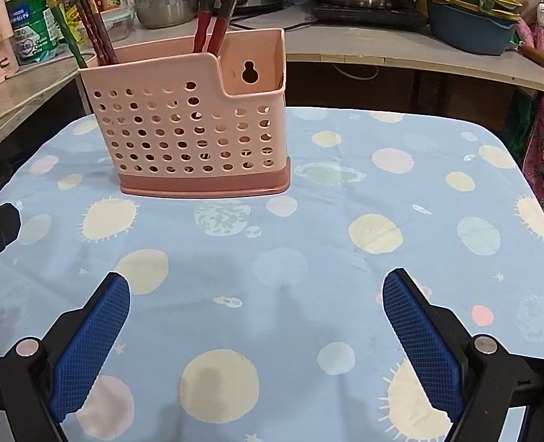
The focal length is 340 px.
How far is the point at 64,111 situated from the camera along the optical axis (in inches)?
23.01

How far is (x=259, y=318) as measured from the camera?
238 millimetres

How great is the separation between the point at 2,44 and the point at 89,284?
659 mm

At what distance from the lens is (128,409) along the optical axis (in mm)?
188

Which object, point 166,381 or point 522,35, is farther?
point 522,35

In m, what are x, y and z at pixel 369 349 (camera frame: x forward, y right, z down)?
(0.214, 0.067, 0.089)

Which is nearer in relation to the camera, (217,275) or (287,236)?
(217,275)

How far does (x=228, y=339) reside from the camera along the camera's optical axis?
0.227m

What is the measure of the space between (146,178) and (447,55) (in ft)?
2.003

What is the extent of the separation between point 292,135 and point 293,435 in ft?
1.074

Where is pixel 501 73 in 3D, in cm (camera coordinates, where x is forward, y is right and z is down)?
(50.6, 46.0, -27.4)

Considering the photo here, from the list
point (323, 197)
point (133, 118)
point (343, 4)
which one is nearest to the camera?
point (133, 118)

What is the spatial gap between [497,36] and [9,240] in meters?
0.841

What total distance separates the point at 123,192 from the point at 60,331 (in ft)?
0.962

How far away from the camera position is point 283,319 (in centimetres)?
23.7

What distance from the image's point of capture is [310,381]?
20.3 centimetres

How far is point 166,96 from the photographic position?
0.847 feet

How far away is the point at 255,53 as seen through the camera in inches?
11.30

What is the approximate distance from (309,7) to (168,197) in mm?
797

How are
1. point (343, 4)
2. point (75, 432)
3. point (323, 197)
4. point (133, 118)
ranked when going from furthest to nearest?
1. point (343, 4)
2. point (323, 197)
3. point (133, 118)
4. point (75, 432)

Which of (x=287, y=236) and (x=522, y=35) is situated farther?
(x=522, y=35)

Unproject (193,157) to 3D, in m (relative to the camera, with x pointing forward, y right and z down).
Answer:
(0.303, -0.073, -0.058)

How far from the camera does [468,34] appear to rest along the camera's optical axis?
548 millimetres
